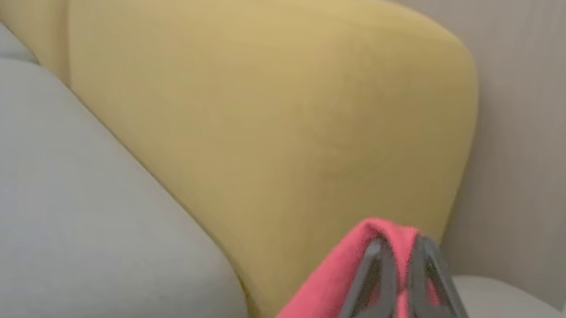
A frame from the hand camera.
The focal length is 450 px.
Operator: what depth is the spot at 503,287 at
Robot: From where the picture was taken, the spot at 503,287 is about 55.1 centimeters away.
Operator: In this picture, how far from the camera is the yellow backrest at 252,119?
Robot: The depth of the yellow backrest at 252,119 is 60.9 centimeters.
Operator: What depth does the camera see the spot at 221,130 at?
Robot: From the viewpoint of this photo, the spot at 221,130 is 67.7 centimeters away.
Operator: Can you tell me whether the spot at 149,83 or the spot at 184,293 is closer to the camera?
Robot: The nearer to the camera, of the spot at 149,83 and the spot at 184,293, is the spot at 184,293.
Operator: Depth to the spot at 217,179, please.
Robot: The distance between the lens and the spot at 217,179 is 69.6 centimeters.
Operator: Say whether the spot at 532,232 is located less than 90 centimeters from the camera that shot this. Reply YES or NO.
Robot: YES
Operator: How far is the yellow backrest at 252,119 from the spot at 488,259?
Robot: The straight-line distance between the yellow backrest at 252,119 and the spot at 488,259 is 42.4 centimeters.
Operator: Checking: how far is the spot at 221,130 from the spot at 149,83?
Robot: The Euclidean distance from the spot at 221,130 to the spot at 149,83 measures 28.2 centimeters.
